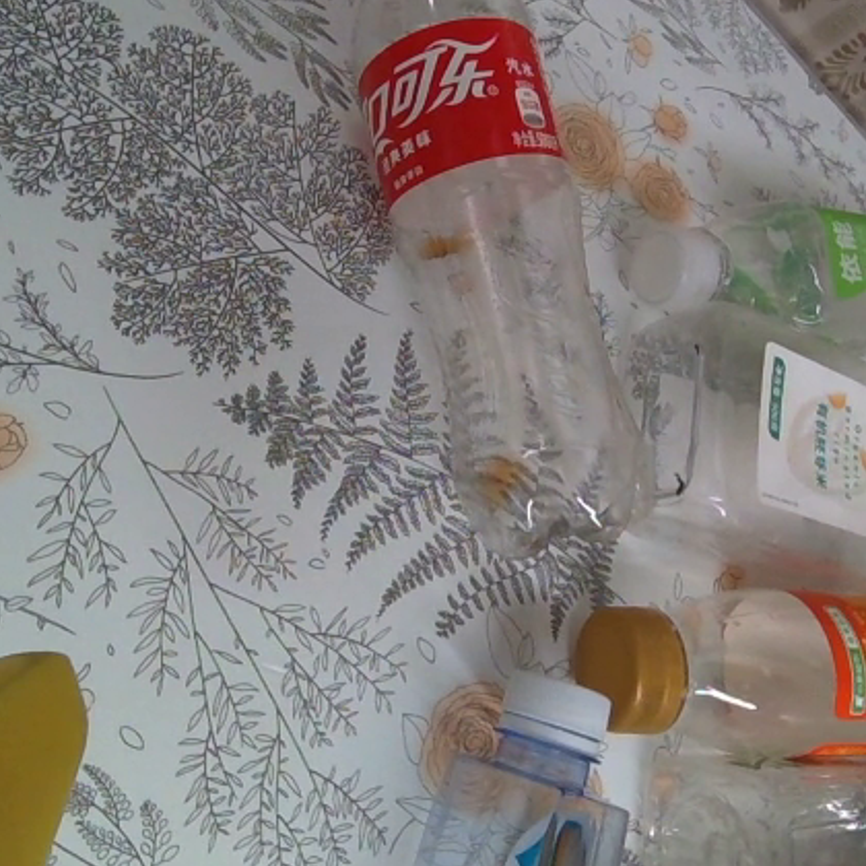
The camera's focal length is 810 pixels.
[request] Forward distance along the gripper's axis, fingertips to the cola bottle at (479, 186)?
(A) 0.176 m
(B) 0.088 m
(C) 0.044 m
[reply] A
[request] Looking at this wrist-camera photo, should the end effector go up or down to be pointed right at the cola bottle at (479, 186)?
(A) up
(B) down
[reply] A
